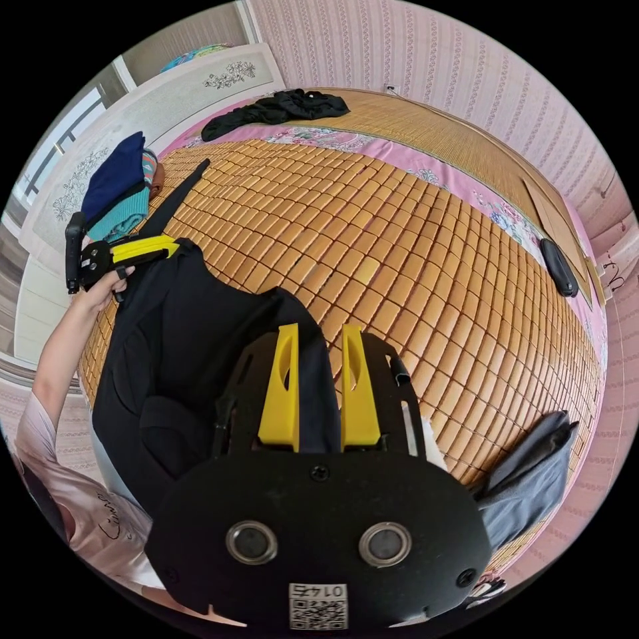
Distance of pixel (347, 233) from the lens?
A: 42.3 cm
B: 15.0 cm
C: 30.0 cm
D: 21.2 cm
D
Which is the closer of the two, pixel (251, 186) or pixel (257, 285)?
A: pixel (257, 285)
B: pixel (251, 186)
A
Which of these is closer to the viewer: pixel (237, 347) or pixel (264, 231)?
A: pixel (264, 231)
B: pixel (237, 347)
B
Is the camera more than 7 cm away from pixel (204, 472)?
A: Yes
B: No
B
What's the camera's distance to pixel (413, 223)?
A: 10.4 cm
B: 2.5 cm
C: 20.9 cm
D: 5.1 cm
C
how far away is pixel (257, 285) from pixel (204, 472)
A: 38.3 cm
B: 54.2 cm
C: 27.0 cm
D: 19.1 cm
D
